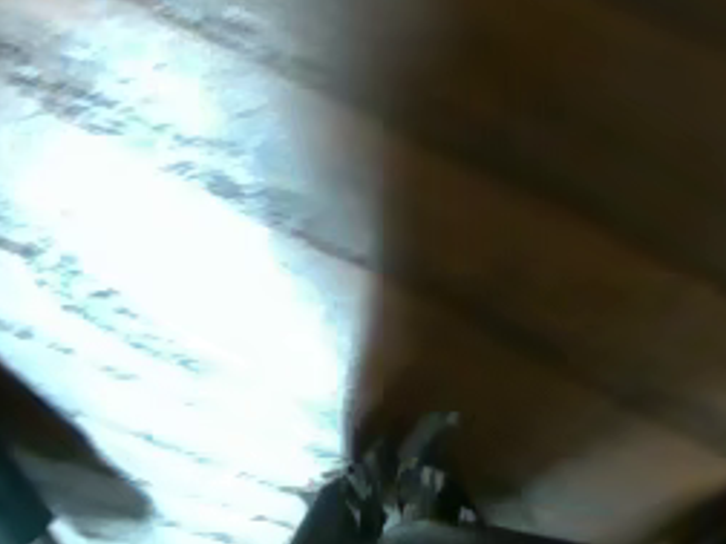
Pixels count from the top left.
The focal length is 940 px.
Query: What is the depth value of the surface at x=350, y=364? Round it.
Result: 9 cm
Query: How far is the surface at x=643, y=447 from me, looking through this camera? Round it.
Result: 9 cm
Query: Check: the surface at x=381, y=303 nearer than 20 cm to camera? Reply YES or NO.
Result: YES
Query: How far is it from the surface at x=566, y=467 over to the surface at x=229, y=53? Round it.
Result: 5 cm
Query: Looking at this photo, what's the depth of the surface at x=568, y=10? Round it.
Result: 7 cm
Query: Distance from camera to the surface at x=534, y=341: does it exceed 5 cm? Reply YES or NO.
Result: YES
